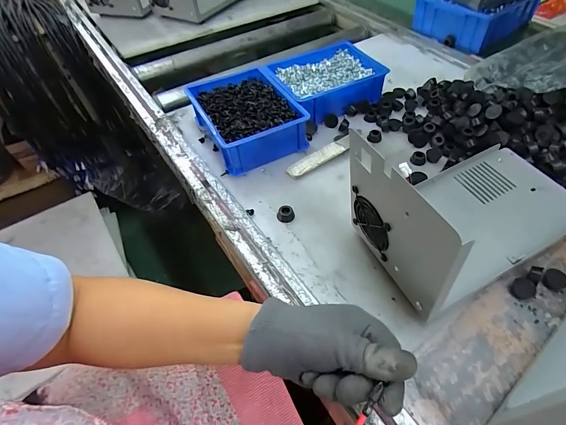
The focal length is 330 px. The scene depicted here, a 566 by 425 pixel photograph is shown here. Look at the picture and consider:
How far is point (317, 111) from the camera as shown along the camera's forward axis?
0.595m

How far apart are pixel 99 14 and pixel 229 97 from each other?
67.8 centimetres

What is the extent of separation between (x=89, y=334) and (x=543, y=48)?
2.542 ft

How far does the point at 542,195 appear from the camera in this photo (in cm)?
40.6

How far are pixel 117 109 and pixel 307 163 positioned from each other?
936 millimetres

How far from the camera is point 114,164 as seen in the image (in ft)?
4.299

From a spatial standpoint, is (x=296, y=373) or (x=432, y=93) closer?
(x=296, y=373)

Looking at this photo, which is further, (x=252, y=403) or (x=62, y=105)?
(x=62, y=105)

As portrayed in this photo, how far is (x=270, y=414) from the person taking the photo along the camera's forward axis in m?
0.429

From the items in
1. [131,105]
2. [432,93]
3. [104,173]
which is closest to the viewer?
[432,93]

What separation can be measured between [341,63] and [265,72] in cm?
15.5

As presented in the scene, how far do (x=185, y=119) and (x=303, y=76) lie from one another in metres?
0.239

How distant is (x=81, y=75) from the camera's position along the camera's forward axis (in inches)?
43.35

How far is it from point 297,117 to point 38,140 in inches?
36.27

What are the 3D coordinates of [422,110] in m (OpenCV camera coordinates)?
(0.268, -0.195, 0.613)

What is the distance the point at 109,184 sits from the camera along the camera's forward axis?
1356 millimetres

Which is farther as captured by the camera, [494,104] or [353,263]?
[494,104]

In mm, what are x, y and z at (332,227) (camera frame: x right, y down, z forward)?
(70, 21, 454)

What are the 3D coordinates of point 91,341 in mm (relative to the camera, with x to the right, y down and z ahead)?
(-165, 113, 313)

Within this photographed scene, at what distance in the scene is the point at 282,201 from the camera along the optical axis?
19.39 inches

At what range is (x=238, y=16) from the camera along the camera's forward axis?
3.130 ft

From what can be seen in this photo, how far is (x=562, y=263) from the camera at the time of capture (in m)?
0.378

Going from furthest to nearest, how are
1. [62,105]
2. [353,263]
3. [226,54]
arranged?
[62,105]
[226,54]
[353,263]
